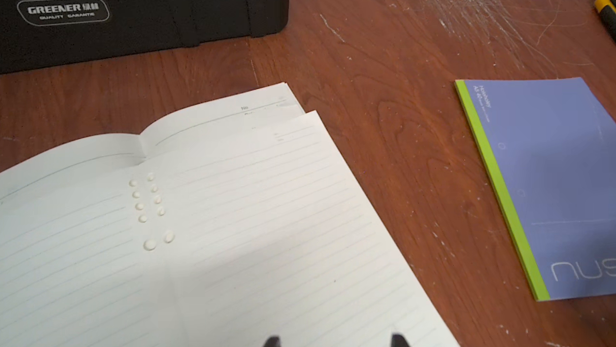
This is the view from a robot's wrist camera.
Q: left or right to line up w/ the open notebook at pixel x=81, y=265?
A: left
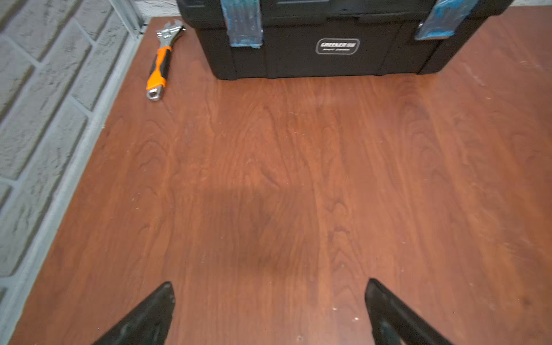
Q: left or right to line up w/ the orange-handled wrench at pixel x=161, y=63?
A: left
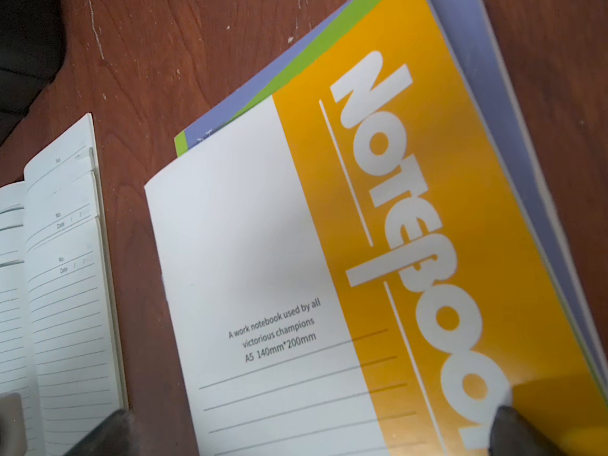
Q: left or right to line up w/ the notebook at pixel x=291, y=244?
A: left
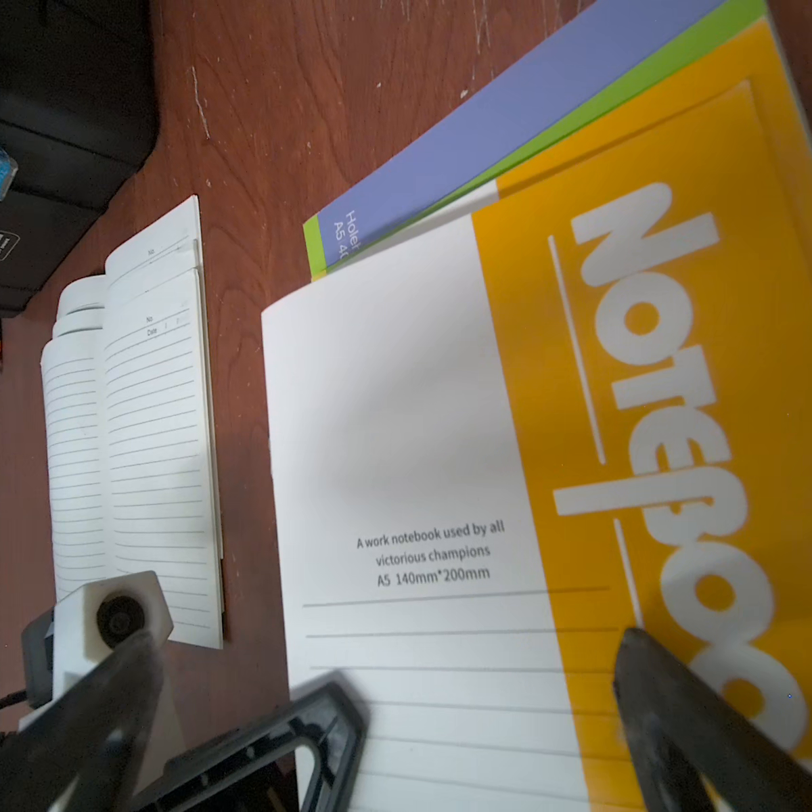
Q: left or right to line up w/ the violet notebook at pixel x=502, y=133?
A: right
